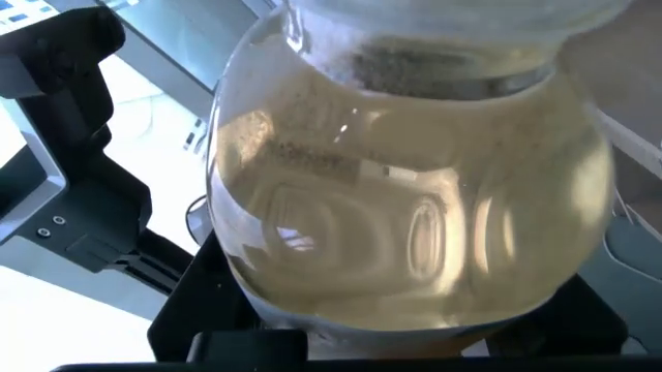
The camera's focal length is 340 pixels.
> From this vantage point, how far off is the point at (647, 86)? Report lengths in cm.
Roughly 53.8 cm
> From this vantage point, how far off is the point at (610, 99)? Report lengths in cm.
Roughly 57.0 cm
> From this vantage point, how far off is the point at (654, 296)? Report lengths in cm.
Roughly 86.3 cm
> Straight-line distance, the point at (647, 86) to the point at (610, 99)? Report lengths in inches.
Roughly 1.8 in
